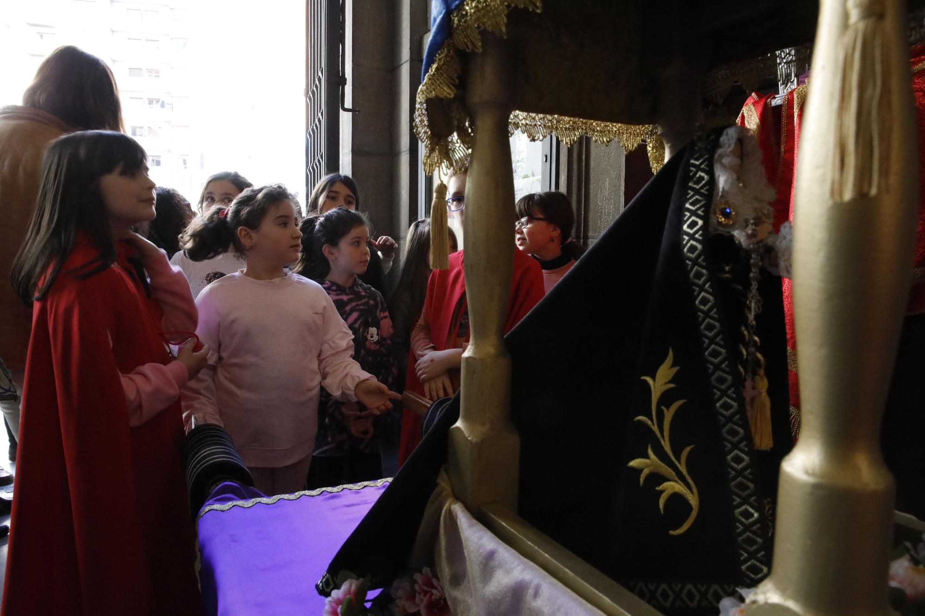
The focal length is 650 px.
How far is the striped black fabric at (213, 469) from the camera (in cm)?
129.2
